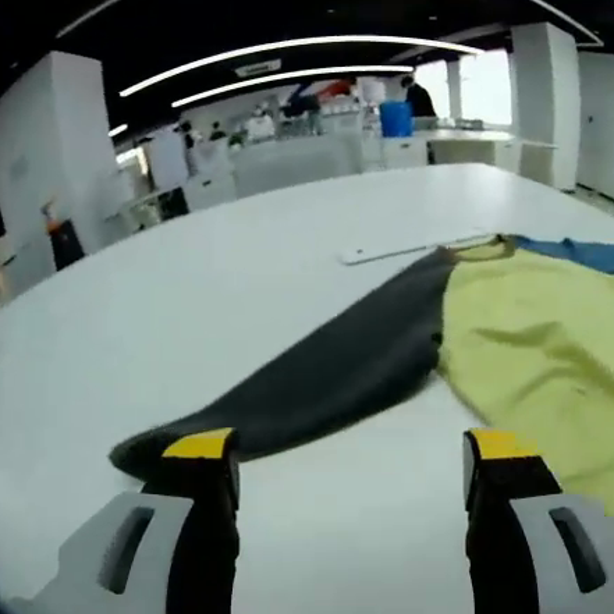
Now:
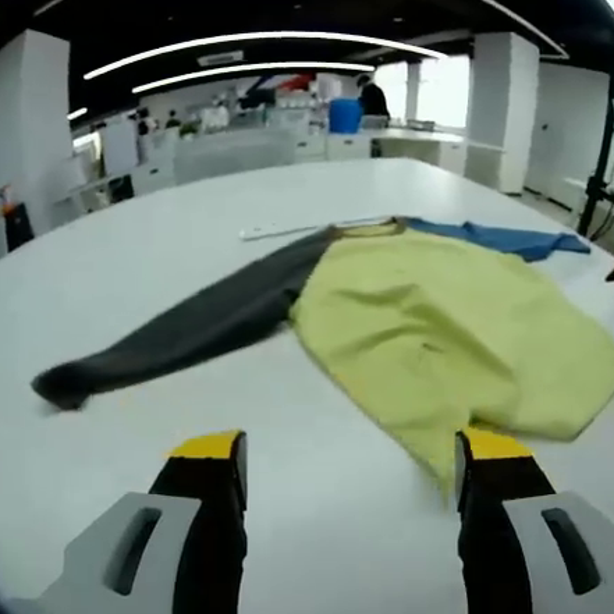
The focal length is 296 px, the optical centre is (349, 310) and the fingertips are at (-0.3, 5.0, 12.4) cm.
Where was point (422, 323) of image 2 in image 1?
[567, 365]
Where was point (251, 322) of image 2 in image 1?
[399, 375]
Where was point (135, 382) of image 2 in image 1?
[254, 455]
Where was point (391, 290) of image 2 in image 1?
[533, 328]
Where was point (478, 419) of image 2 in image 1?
out of view
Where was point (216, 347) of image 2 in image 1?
[360, 409]
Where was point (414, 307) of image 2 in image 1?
[559, 347]
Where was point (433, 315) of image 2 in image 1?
[578, 355]
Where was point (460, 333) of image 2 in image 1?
[603, 373]
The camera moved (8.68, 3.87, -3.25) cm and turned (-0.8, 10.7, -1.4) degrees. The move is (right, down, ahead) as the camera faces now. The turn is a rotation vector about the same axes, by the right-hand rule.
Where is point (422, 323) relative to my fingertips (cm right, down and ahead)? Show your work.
Same point in image 1: (567, 365)
Lens distortion: too large to triangulate
Estimated depth ≈ 28.4 cm
Right of the camera ≈ 7.2 cm
Down from the camera ≈ 1.3 cm
Offset = (right, down, depth) − fingertips = (7.2, 1.3, 28.4) − (-0.3, 5.0, 12.4) = (7.5, -3.7, 16.0) cm
If I closed now, would that point be between the fingertips? no
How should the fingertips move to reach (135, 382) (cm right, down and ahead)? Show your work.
Same point in image 1: (254, 455)
Lens distortion: large, but it mostly cancels out here
Without the rotation = (254, 455) rotated by (0.8, -10.7, 1.4) degrees = (185, 459)
Disparity in y = 459 − 382 = 77 px
Pixels from centre = 459 − 310 = 149 px
Depth = (focal length × move down − pixels from centre × move ahead) / disparity = (296 × 3.87 − 149 × (-3.25)) / 77 = (1145.52 − (-484.25)) / 77 = 1629.77 / 77 = 21.2 cm
Right of the camera ≈ -19.4 cm
Down from the camera ≈ 6.5 cm
Offset = (right, down, depth) − fingertips = (-19.4, 6.5, 21.2) − (-0.3, 5.0, 12.4) = (-19.1, 1.5, 8.8) cm
If I closed now, would that point be between the fingertips? no
